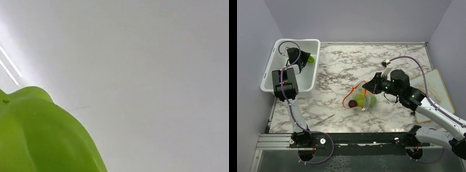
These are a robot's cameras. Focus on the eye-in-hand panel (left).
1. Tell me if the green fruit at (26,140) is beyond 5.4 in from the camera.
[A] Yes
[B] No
[B]
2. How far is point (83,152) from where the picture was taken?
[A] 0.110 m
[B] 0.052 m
[A]
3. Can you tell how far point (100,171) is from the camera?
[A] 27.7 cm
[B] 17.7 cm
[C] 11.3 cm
[C]
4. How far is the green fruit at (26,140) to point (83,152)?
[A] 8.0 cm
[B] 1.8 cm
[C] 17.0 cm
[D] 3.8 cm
[B]
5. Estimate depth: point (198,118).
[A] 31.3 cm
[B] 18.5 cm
[B]
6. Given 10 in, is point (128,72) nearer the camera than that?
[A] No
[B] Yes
[B]
